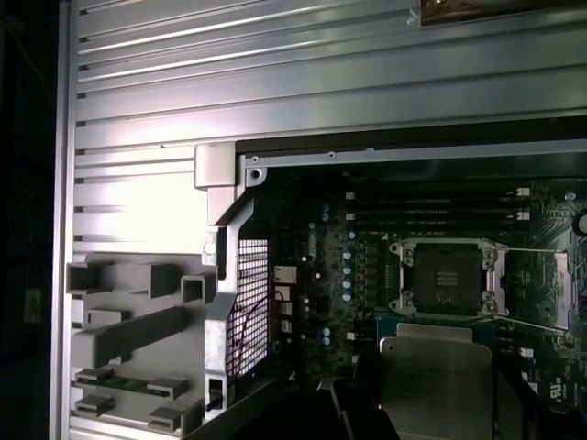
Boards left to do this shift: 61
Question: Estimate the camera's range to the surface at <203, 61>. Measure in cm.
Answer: about 37 cm

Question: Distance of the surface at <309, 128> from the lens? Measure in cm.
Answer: about 34 cm

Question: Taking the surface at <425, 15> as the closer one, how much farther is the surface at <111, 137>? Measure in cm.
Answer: about 10 cm

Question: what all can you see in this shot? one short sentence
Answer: An open computer case with a motherboard and CPU socket, a grey slotted fixture, a ribbed metal surface and a square metal-topped chip at the bottom edge.

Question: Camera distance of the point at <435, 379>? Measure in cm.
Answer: about 14 cm

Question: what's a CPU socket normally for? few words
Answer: holding and connecting a processor

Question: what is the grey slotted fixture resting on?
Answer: the ribbed metal surface

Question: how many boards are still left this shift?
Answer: There are 61 boards left this shift.

